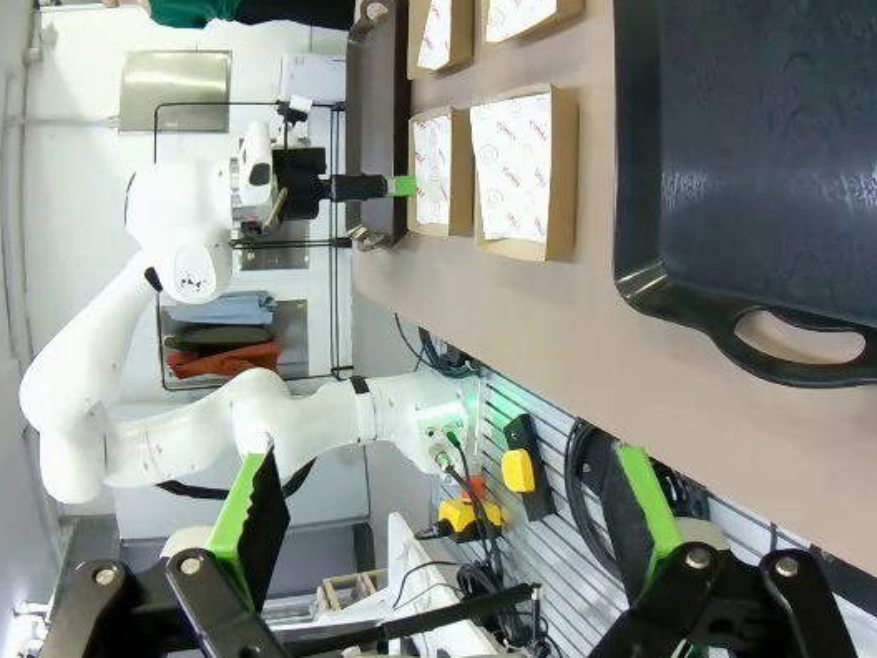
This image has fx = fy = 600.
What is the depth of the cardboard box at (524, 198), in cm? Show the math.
Physical span ≈ 14.9 cm
Edges: (524, 88), (524, 260)
Apparent span = 260 − 88 = 172 px
Depth = focal length × physical span ÷ apparent span = 600 × 14.9 ÷ 172 = 52.0 cm
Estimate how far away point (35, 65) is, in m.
3.158
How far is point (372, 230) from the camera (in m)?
0.930
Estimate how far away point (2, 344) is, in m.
2.991
